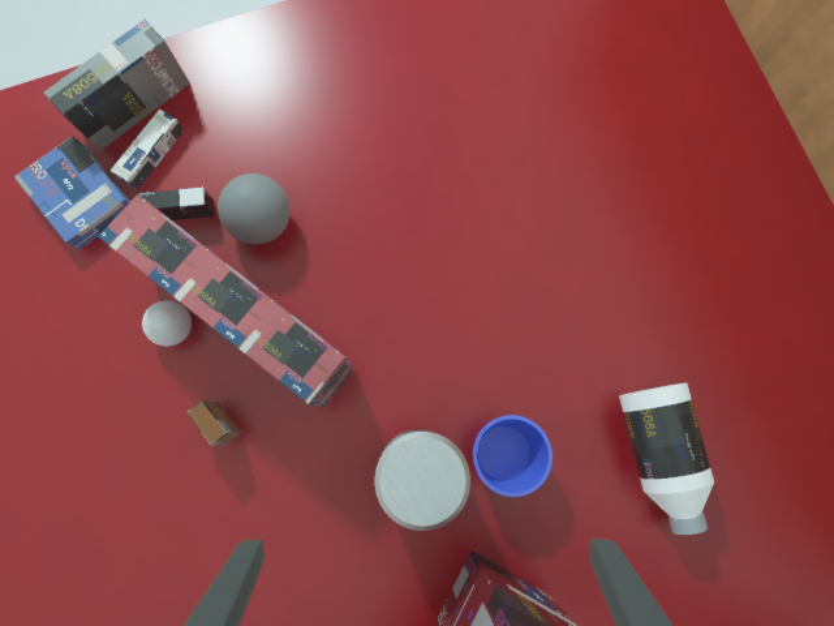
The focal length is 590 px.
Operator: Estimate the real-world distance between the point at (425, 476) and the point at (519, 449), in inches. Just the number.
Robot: 5
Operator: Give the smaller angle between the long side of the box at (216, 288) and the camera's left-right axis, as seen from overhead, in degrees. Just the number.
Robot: 38
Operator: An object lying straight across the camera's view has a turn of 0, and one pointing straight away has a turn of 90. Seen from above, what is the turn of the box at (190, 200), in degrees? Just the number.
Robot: 6
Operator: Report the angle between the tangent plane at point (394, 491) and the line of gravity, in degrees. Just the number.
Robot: 90
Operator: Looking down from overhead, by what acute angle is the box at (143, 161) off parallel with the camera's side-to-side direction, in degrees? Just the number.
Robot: 58
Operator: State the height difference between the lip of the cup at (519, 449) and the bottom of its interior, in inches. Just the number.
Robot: 2
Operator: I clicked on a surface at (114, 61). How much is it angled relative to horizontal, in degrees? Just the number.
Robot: 0
